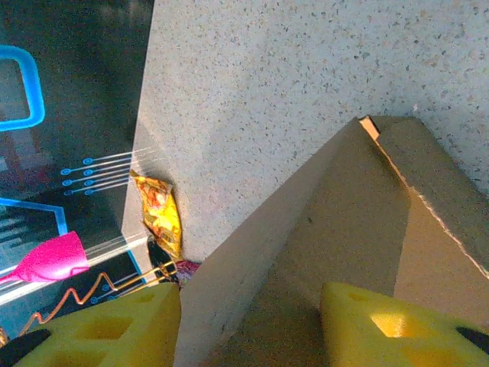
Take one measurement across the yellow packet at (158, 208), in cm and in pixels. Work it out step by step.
Actual size ≈ 15.3 cm
Edges: (150, 178), (172, 257)
Apparent size = √((172 - 150)² + (257 - 178)²) = 82 px
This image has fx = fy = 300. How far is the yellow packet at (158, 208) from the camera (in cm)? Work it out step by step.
Distance = focal length × actual size / apparent size = 300 × 15.3 / 82 = 56.0 cm
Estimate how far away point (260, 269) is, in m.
0.10
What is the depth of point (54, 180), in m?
0.56
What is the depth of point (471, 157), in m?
0.17
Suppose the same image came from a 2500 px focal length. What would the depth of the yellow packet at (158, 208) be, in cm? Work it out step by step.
Distance = focal length × actual size / apparent size = 2500 × 15.3 / 82 = 466.5 cm
